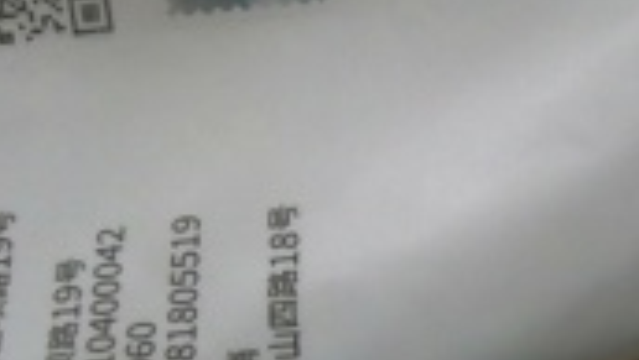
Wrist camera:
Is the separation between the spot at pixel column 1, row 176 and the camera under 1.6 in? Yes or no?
no

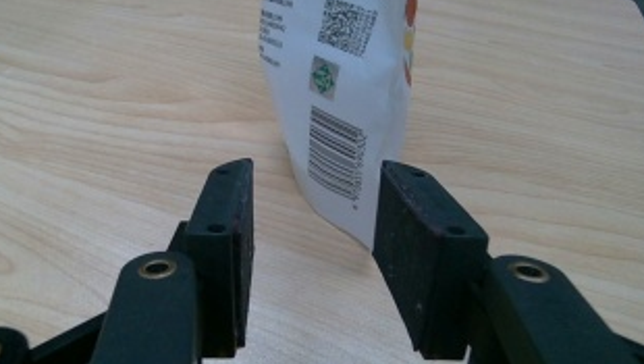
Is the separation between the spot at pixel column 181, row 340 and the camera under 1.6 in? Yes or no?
no

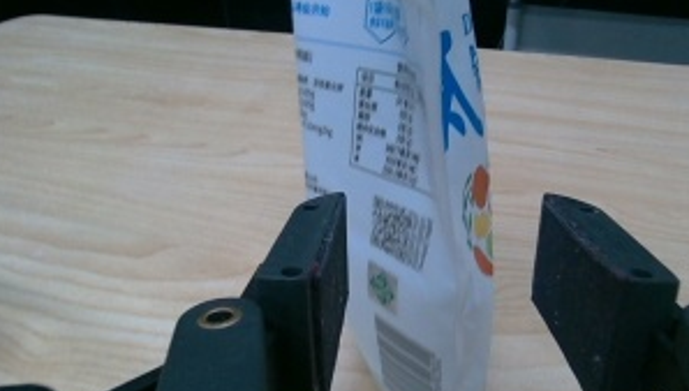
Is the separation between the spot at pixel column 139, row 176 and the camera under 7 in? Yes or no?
no

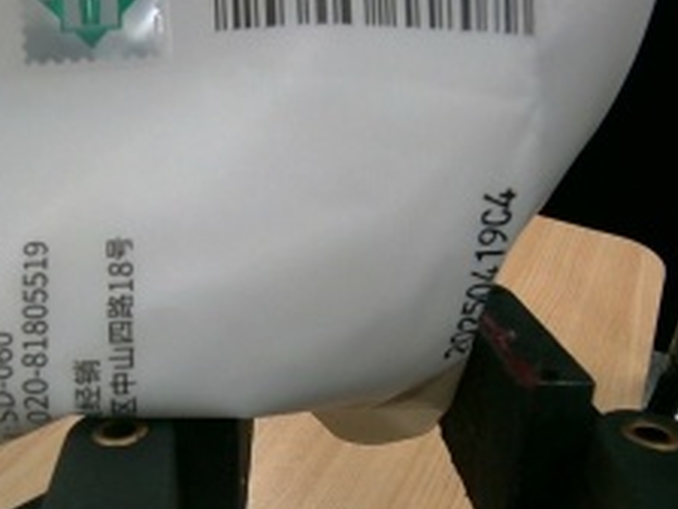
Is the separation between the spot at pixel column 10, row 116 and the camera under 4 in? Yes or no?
yes

